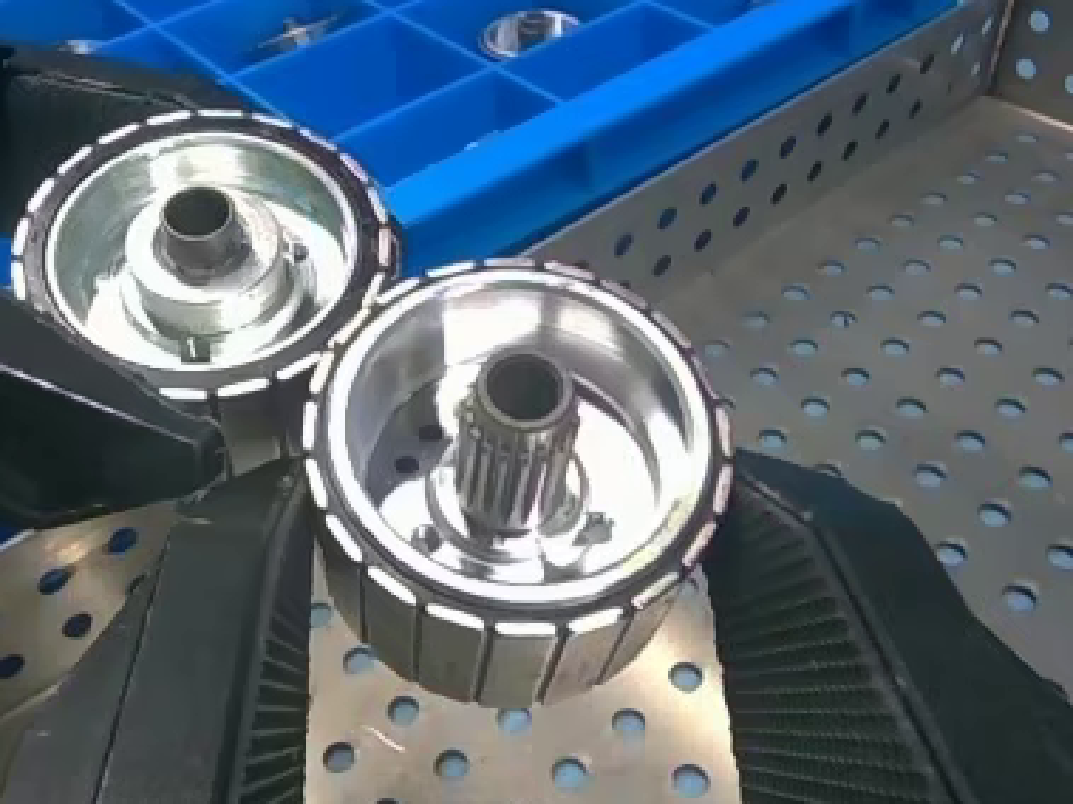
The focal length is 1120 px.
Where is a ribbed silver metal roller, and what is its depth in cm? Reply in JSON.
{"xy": [513, 431], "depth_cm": 9.0}
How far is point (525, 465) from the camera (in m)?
0.092
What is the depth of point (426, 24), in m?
0.383
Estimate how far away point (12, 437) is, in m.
0.100
